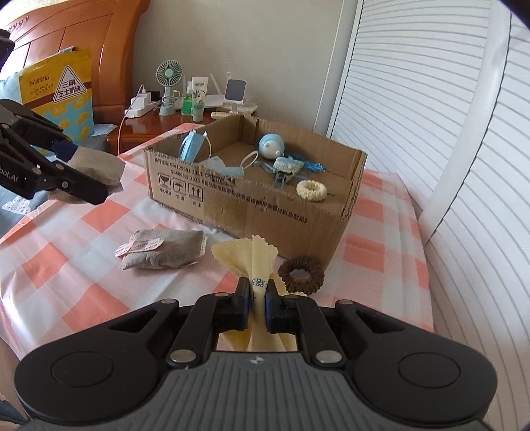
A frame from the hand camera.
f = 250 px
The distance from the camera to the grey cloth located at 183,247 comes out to ten inches.
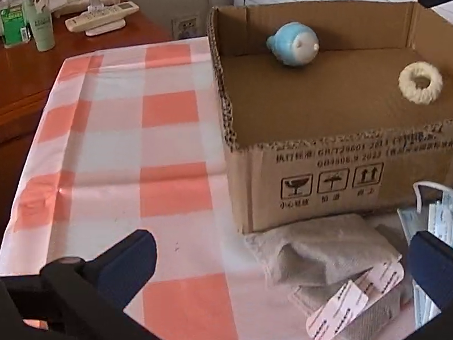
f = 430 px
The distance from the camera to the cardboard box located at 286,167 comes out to ten inches.
